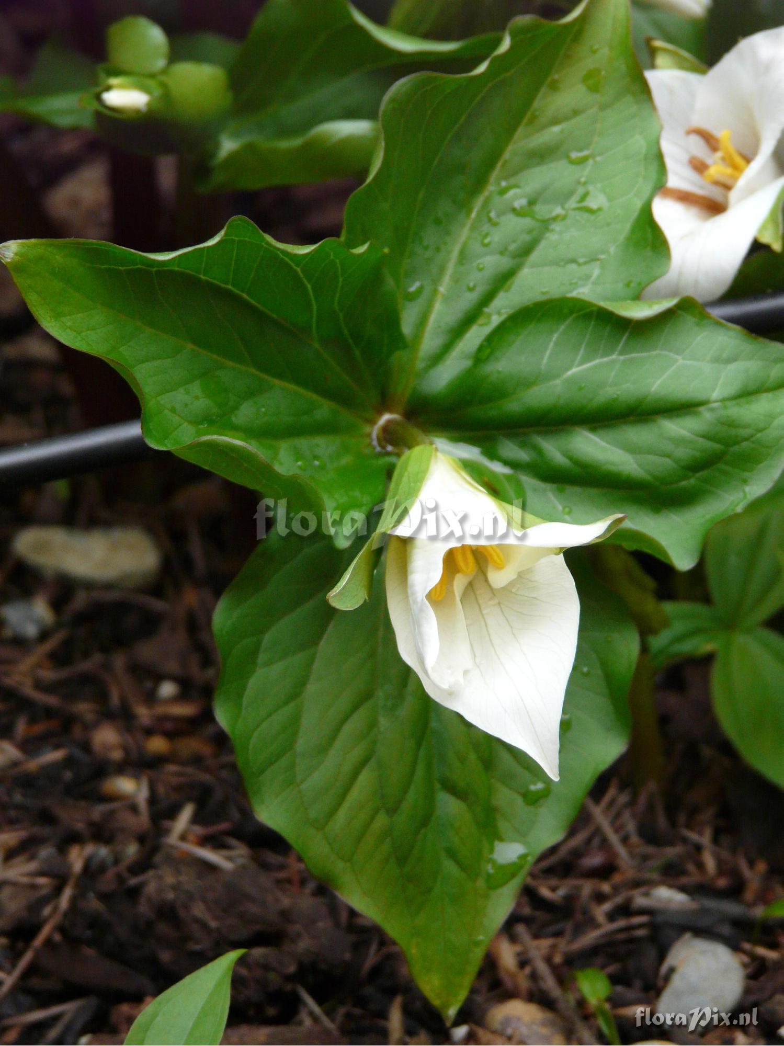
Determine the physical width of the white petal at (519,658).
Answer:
33 millimeters
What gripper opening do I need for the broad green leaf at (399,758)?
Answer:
84 millimeters
